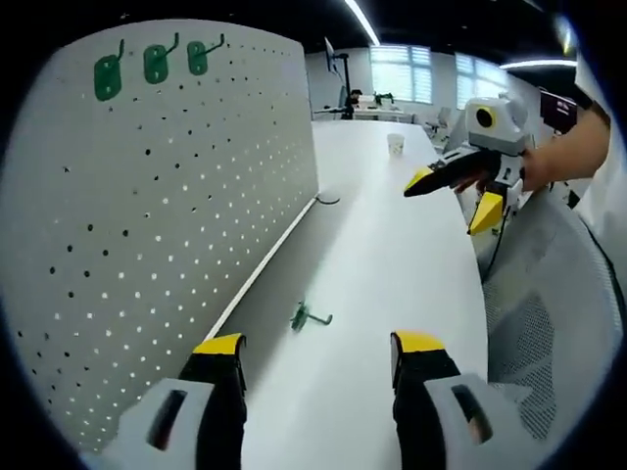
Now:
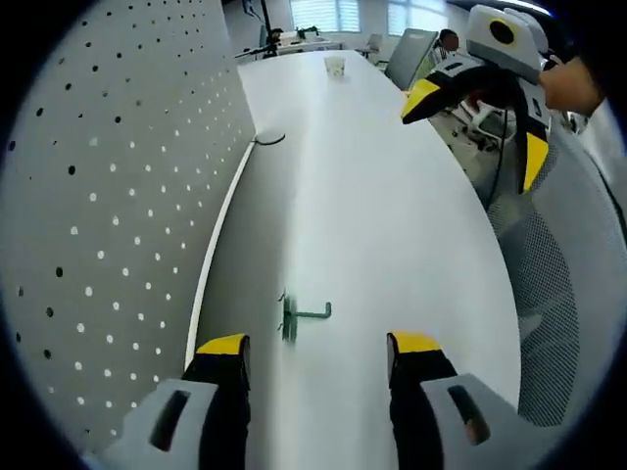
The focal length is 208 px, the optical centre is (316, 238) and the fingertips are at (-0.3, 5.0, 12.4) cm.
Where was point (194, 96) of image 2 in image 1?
[267, 145]
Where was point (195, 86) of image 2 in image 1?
[269, 138]
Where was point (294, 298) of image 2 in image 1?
[310, 303]
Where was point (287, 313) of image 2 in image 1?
[301, 312]
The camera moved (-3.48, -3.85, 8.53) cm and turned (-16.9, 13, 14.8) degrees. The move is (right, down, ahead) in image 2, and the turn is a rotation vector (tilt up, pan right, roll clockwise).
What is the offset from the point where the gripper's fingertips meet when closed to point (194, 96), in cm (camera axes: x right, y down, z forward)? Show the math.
Match in image 1: (267, 145)
Lens distortion: too large to triangulate
Depth ≈ 15.5 cm
Right of the camera ≈ -13.2 cm
Down from the camera ≈ -15.4 cm
From the fingertips = (right, down, depth) - fingertips = (-13.2, -15.4, 15.5) - (-0.3, 5.0, 12.4) = (-12.9, -20.4, 3.1) cm
Would closing now pinch that exact spot? no
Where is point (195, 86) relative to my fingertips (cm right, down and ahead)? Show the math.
Match in image 1: (269, 138)
Lens distortion: too large to triangulate
Depth ≈ 15.1 cm
Right of the camera ≈ -13.2 cm
Down from the camera ≈ -16.6 cm
From the fingertips = (right, down, depth) - fingertips = (-13.2, -16.6, 15.1) - (-0.3, 5.0, 12.4) = (-12.9, -21.6, 2.7) cm
Would closing now pinch that exact spot? no
